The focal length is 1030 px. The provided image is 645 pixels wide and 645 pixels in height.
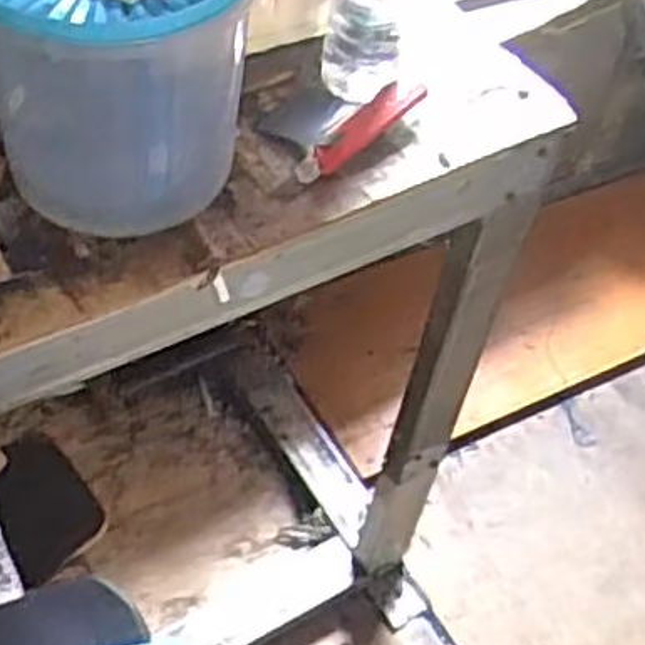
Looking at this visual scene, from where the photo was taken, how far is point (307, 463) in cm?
151.2

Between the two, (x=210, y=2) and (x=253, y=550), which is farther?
(x=253, y=550)

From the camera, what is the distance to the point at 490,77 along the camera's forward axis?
0.866 m

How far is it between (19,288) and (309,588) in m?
0.885

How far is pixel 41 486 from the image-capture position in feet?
4.742

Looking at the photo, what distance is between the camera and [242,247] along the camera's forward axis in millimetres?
738

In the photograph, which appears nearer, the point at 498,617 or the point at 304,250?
the point at 304,250

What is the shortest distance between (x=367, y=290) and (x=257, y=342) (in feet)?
0.636

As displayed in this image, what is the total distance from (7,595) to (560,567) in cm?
117.2

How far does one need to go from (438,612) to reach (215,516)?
13.27 inches

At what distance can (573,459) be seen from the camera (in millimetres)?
1674

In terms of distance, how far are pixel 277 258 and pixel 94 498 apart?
0.801 m

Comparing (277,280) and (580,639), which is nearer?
(277,280)

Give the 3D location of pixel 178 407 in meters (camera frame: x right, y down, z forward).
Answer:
(-0.214, 0.127, 1.525)

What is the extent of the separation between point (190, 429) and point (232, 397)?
0.263 ft

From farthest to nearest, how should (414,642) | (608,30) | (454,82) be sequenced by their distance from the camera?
(608,30)
(414,642)
(454,82)

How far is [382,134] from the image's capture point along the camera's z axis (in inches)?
32.37

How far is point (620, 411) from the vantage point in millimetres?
1765

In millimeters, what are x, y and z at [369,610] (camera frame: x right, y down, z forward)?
(63, 395, 1447)

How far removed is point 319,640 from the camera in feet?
4.663

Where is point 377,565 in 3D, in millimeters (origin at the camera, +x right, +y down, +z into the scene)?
(76, 339, 1470)

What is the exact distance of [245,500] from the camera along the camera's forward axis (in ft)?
4.908

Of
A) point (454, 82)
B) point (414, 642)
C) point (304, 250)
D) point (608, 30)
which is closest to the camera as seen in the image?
point (304, 250)
